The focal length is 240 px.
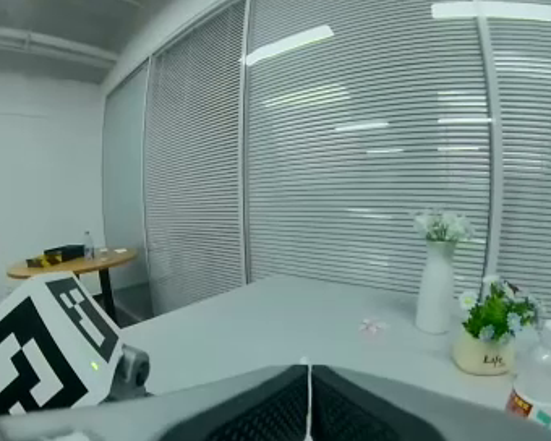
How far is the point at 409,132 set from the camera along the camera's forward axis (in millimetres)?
805

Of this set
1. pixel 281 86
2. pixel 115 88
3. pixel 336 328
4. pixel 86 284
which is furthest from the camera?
pixel 86 284

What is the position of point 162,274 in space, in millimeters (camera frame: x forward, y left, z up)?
(1830, 884, -409)

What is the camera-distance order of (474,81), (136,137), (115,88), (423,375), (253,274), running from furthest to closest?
(115,88), (136,137), (253,274), (474,81), (423,375)

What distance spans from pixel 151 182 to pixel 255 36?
1.25 m

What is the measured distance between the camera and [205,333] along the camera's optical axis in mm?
589

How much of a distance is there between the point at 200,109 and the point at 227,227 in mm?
766

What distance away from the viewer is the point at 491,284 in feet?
1.19

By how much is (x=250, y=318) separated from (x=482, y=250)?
31.71 inches

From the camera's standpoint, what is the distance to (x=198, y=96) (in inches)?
58.11

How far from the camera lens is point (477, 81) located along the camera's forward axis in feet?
2.10

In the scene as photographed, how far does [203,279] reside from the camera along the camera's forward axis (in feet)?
5.00

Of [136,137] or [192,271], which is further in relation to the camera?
[136,137]

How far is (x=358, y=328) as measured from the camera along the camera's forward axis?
22.55 inches

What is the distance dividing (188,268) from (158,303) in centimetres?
64.6

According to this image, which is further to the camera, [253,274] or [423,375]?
[253,274]

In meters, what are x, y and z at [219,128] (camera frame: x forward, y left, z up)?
(1.367, 0.323, 0.520)

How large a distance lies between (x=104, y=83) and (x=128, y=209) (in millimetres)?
1761

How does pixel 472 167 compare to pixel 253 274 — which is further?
pixel 253 274

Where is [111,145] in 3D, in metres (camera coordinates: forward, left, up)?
(2.351, 1.731, 0.801)

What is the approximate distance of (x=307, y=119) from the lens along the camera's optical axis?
1053 millimetres

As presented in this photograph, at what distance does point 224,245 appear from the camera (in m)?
1.38

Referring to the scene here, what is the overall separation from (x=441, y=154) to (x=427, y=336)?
624 mm
